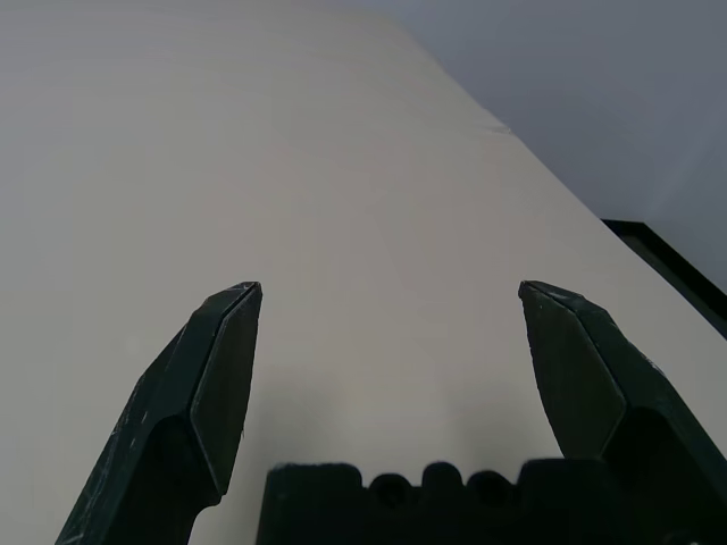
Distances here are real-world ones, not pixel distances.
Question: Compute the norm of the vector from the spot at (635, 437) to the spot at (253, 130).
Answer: Around 32.3 cm, point to point.

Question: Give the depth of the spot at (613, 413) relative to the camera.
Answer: The camera is 7.8 cm from the spot at (613, 413).

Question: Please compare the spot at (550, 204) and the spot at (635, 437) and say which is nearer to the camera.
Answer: Going with the spot at (635, 437).

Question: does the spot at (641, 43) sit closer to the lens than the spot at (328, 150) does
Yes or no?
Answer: No

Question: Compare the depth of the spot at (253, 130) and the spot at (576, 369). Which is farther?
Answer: I think the spot at (253, 130).

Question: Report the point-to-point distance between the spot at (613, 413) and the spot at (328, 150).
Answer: I get 29.0 cm.

